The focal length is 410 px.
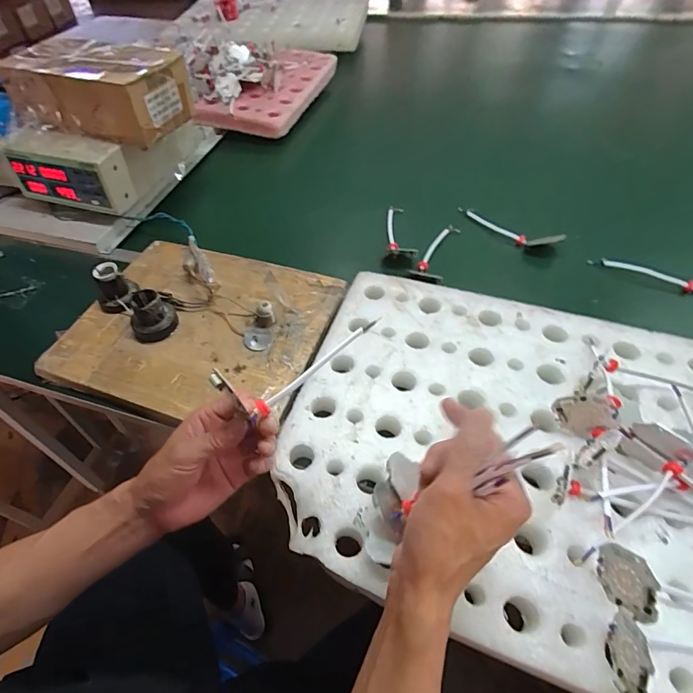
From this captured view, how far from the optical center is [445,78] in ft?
5.512

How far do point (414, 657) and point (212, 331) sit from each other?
412 millimetres

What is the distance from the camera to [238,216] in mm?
862

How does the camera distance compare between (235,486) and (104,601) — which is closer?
(235,486)

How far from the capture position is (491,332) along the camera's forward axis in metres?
0.506

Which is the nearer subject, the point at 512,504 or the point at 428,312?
the point at 512,504

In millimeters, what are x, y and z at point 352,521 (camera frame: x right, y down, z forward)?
(4, 158, 356)

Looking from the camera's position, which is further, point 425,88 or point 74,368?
point 425,88

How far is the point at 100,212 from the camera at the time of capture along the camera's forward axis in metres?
0.653

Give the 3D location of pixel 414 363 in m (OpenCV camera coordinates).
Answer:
(0.072, 0.022, 0.477)

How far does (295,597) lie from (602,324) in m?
0.819

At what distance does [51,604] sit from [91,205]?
23.47 inches

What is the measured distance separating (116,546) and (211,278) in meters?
0.359

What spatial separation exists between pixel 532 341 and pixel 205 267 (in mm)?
425

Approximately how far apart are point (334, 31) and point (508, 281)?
3.173 ft

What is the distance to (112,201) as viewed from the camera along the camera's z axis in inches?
25.08

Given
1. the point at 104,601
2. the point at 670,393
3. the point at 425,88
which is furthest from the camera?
the point at 425,88

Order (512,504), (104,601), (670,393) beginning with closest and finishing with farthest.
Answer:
(512,504), (670,393), (104,601)

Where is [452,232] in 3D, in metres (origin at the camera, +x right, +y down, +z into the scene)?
(0.159, -0.173, 0.701)

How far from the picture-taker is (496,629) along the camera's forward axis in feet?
1.020

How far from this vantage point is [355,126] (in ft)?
4.160

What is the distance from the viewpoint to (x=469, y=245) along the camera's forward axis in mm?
691

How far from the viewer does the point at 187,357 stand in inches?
19.32
